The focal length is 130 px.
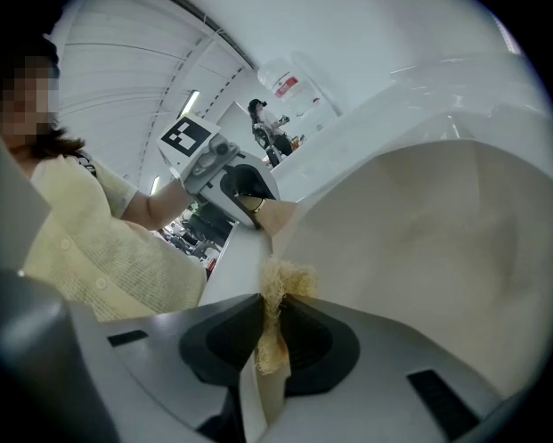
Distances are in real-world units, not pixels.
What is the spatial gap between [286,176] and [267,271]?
0.840ft

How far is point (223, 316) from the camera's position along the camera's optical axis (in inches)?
2.44

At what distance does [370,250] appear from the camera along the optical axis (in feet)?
0.45

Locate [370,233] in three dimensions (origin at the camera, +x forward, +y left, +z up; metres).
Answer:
(0.139, -0.108, -0.014)

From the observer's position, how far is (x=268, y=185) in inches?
7.88

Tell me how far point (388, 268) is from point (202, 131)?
0.28 meters

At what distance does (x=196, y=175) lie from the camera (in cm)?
16.7

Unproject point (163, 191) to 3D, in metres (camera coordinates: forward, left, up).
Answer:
(0.255, 0.260, 0.073)

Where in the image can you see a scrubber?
(283, 283)

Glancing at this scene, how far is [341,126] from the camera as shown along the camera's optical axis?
0.814 ft

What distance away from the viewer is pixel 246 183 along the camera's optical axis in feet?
0.74

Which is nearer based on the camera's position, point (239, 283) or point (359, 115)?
point (239, 283)

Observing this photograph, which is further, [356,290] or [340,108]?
[340,108]

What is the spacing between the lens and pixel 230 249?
18.7 centimetres

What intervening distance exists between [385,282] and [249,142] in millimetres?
3545

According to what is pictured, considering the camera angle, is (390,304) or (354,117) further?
(354,117)

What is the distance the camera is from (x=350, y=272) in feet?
0.45

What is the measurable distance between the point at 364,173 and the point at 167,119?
3.35m
